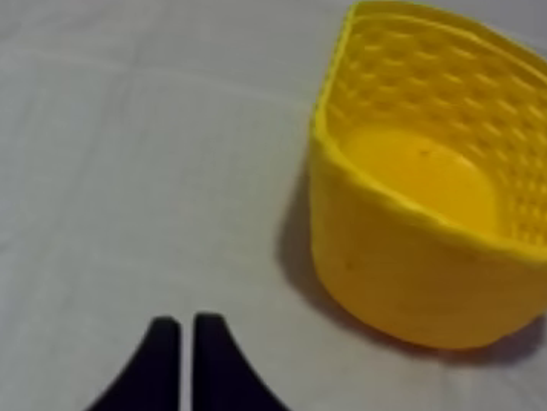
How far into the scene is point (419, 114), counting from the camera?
44.0 cm.

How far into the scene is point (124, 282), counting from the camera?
30.6 cm.

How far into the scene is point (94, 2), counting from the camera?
49.3 cm.

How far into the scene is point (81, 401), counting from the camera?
25.4 cm.

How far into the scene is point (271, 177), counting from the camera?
38.8 cm.

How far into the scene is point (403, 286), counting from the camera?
27.6 cm.

